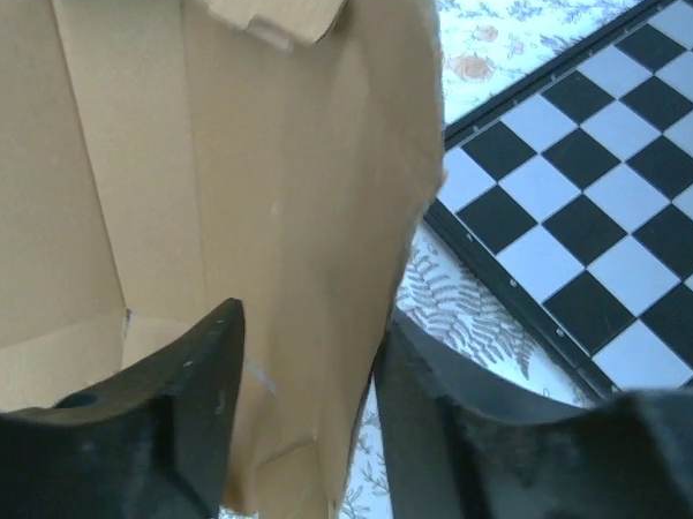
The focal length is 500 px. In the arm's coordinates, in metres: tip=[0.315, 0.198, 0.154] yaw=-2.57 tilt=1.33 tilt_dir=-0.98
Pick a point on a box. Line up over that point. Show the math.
Box: at (23, 87)
Going straight down, the gripper lands at: (329, 388)
Gap right in the image ≈ -0.106 m
Gap up in the image ≈ 0.088 m
Image right, in the arm's axes = (cos(yaw), sin(yaw)) = (cos(-2.57), sin(-2.57)) = (-0.841, -0.541)
Image up, in the arm's axes = (-sin(yaw), cos(yaw)) = (0.541, -0.841)
Move = gap right * image right + gap up * image up = -0.106 * (-0.841, -0.541) + 0.088 * (0.541, -0.841) = (0.137, -0.017) m
Goal = tip + move = (0.315, 0.198) + (0.137, -0.017) = (0.452, 0.181) m
Length of the move = sqrt(0.137^2 + (-0.017)^2) = 0.138 m
Already lined up (within 0.02 m)? 0.138 >= 0.02, so no
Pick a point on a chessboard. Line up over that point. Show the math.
Chessboard: at (610, 210)
Going straight down, the gripper lands at: (329, 388)
Gap right in the image ≈ 0.169 m
Gap up in the image ≈ 0.100 m
Image right, in the arm's axes = (cos(yaw), sin(yaw)) = (cos(-2.57), sin(-2.57)) = (-0.841, -0.541)
Image up, in the arm's axes = (-sin(yaw), cos(yaw)) = (0.541, -0.841)
Move = gap right * image right + gap up * image up = 0.169 * (-0.841, -0.541) + 0.100 * (0.541, -0.841) = (-0.088, -0.176) m
Goal = tip + move = (0.315, 0.198) + (-0.088, -0.176) = (0.227, 0.022) m
Length of the move = sqrt((-0.088)^2 + (-0.176)^2) = 0.197 m
Already lined up (within 0.02 m)? 0.197 >= 0.02, so no
